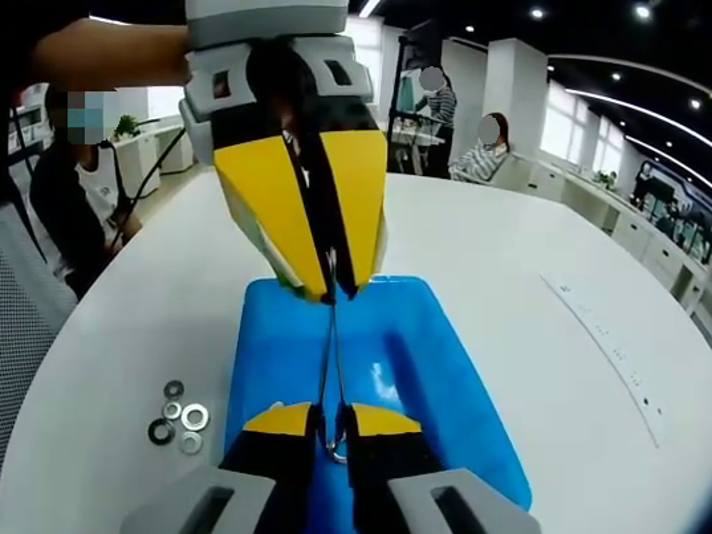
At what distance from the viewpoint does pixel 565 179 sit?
2154 mm

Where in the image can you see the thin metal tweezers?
[324, 380]

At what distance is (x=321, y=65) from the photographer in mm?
95

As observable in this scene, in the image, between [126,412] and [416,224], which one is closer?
[126,412]

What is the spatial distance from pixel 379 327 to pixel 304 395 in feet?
0.26

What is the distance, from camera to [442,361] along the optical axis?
158 millimetres

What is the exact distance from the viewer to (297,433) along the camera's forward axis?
7.8 cm

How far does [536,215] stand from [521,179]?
3693 mm

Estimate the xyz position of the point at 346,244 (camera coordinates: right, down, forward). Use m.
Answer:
(-0.002, -0.006, 0.069)

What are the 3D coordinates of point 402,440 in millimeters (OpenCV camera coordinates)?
(16, 54, 75)

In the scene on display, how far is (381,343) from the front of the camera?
8.20 inches

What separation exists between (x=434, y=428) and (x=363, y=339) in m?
0.09

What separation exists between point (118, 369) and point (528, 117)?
181.52 inches

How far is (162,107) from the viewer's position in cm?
306.1

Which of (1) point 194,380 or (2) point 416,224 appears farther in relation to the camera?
(2) point 416,224

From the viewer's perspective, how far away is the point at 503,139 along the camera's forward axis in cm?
162.3

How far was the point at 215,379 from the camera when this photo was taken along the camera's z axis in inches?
6.40

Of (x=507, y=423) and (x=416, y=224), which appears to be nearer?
(x=507, y=423)
